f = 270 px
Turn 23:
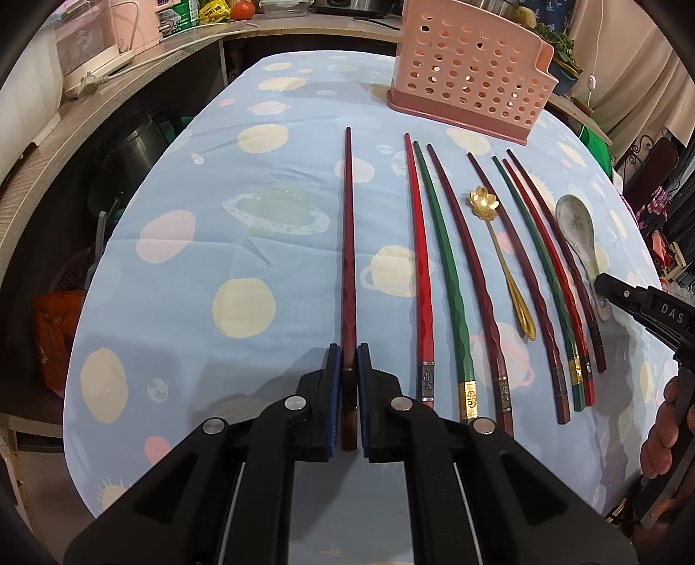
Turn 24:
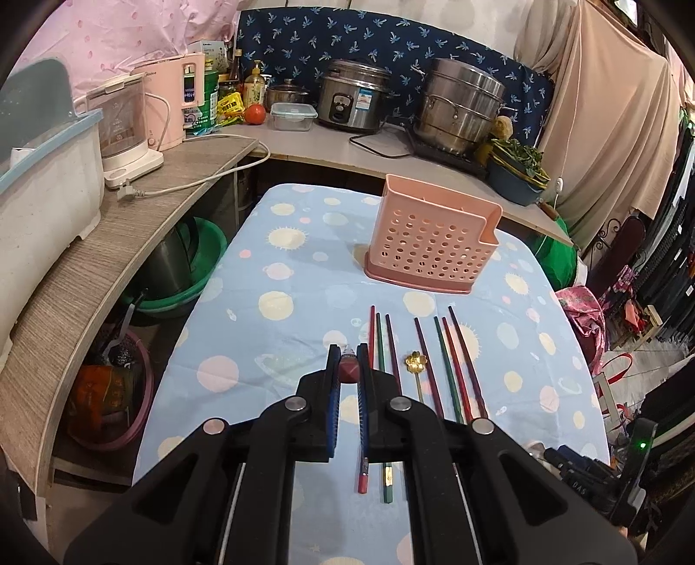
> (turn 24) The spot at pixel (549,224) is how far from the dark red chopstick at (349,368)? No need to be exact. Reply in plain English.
The spot at pixel (549,224) lies at a distance from the dark red chopstick at (349,368) of about 97 centimeters.
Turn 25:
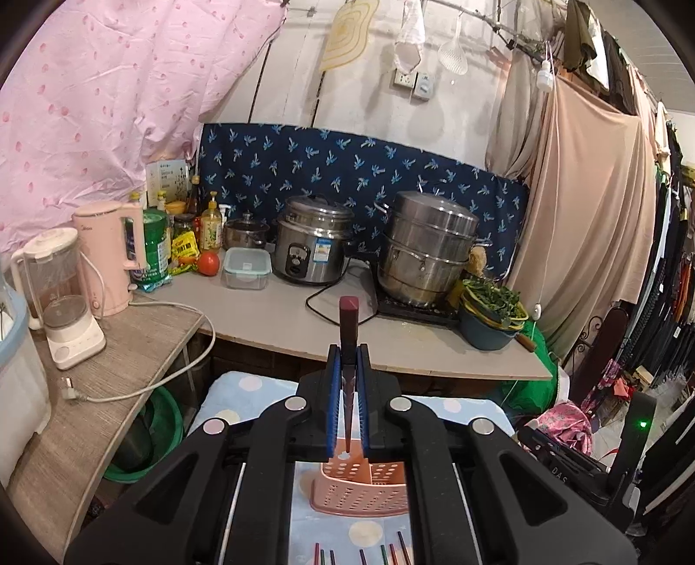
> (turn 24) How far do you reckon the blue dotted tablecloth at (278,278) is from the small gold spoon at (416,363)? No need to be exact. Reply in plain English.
In the real scene, the blue dotted tablecloth at (278,278) and the small gold spoon at (416,363) are separated by 22 centimeters, point to point.
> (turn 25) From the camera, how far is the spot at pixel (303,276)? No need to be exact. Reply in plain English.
The distance between the camera and the spot at pixel (303,276) comes out to 82 centimeters.
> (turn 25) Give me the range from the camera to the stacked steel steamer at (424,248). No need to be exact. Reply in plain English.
The stacked steel steamer at (424,248) has a depth from the camera of 72 centimeters.
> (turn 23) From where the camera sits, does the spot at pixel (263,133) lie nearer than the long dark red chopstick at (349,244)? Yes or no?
no
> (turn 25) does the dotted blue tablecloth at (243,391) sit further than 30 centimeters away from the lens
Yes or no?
yes
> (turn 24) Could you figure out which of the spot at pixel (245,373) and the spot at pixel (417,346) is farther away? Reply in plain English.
Of the spot at pixel (245,373) and the spot at pixel (417,346), the more remote from the camera is the spot at pixel (417,346).
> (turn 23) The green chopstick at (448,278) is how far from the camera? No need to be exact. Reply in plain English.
The estimated depth of the green chopstick at (448,278) from the camera is 15 centimeters.
